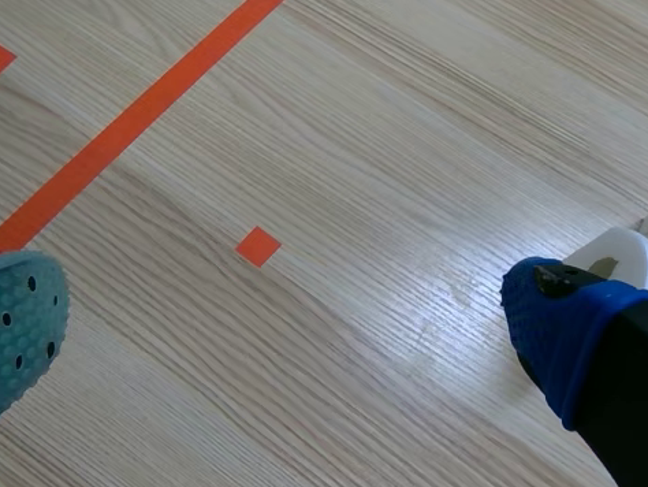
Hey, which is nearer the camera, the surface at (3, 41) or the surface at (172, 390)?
surface at (172, 390)
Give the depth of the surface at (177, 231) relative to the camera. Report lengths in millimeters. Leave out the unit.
320
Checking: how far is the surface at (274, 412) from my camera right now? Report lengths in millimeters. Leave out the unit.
285
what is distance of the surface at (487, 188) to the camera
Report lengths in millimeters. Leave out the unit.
349
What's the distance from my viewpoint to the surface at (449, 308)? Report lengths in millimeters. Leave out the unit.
315
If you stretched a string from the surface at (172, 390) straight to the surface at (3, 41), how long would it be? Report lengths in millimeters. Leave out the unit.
264
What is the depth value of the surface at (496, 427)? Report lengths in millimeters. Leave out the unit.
291
